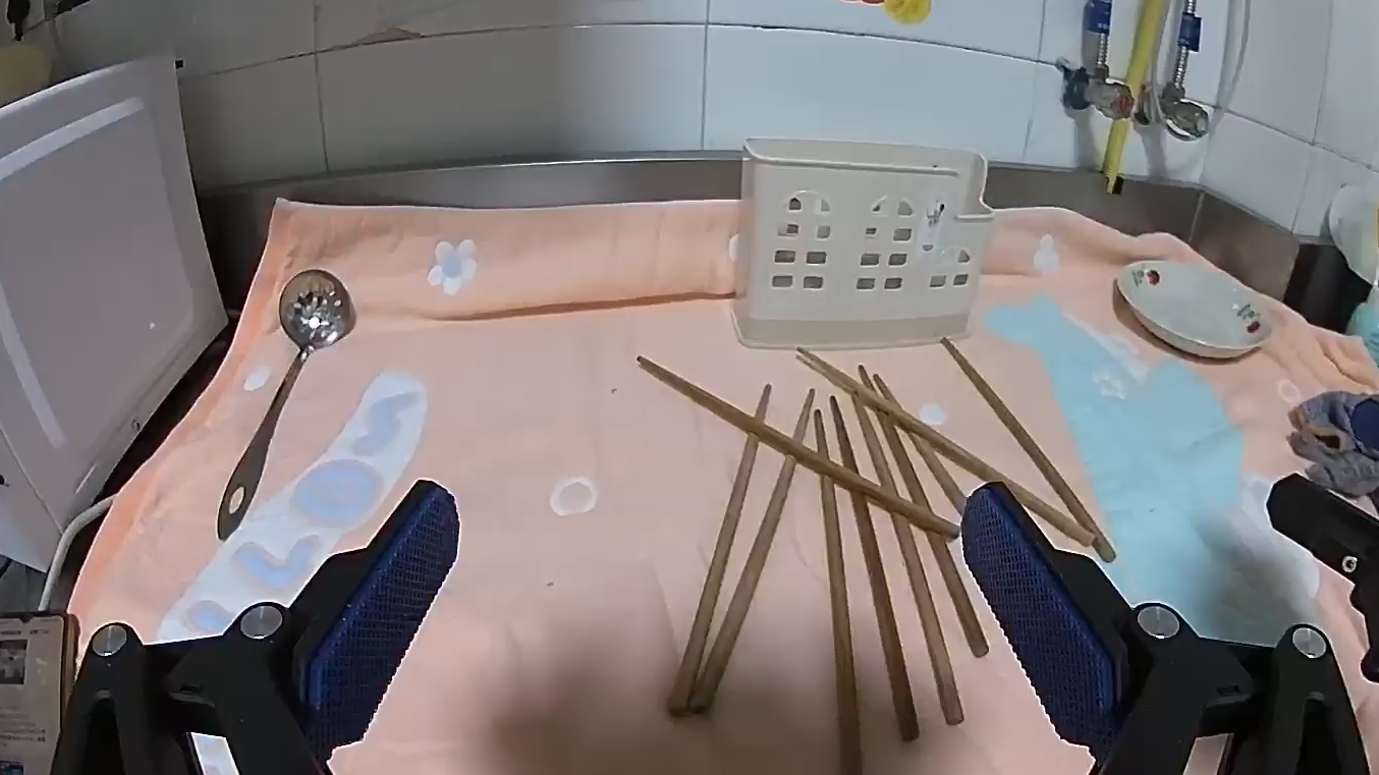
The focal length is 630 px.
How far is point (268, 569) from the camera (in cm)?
24.5
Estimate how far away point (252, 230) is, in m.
0.441
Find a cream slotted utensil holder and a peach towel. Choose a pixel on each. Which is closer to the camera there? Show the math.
Cream slotted utensil holder: at (863, 244), depth ~ 43.1 cm
Peach towel: at (552, 652), depth ~ 23.3 cm
Comparison: 23.3 < 43.1
Answer: peach towel
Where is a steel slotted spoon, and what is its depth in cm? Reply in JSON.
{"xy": [250, 469], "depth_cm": 30.4}
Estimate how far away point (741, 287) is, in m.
0.469
